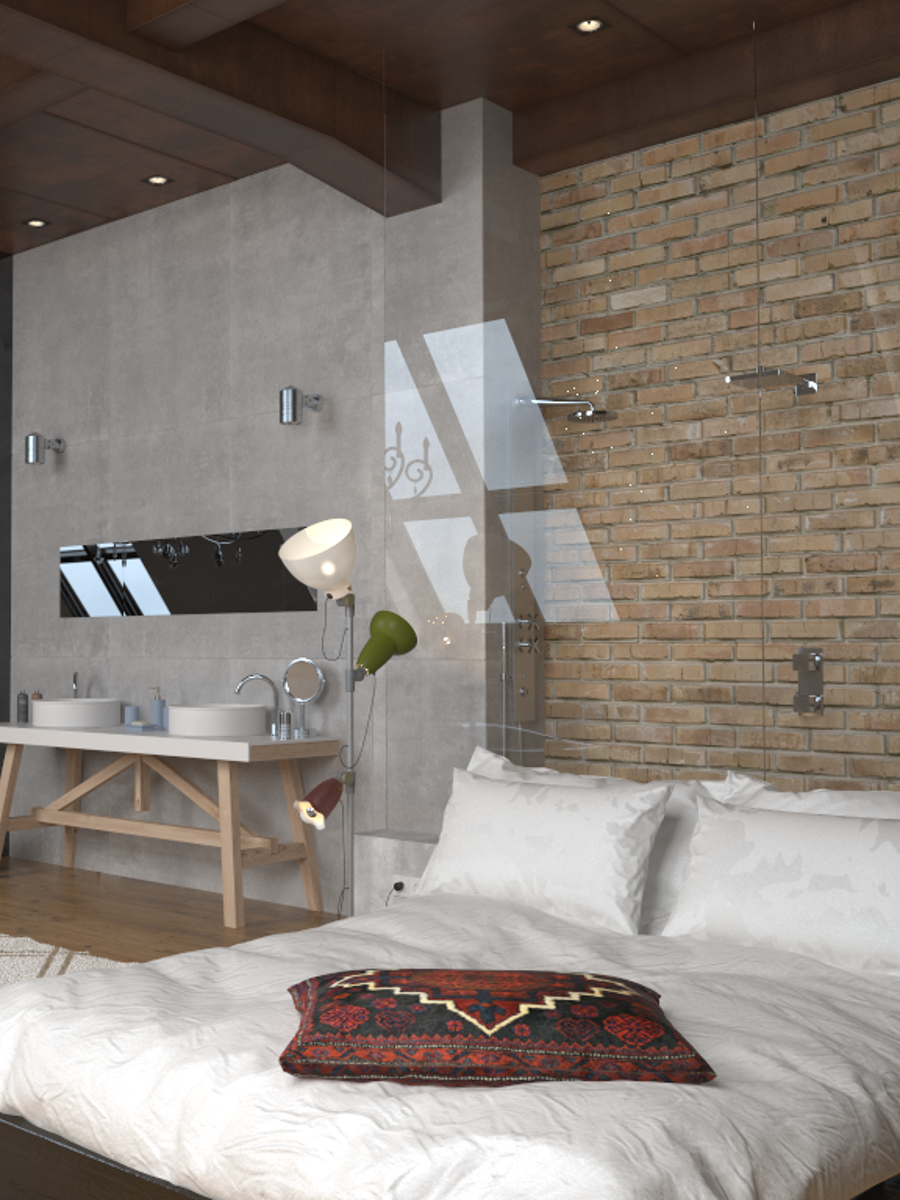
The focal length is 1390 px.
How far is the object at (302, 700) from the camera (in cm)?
602.5
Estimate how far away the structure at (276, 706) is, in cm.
616.1
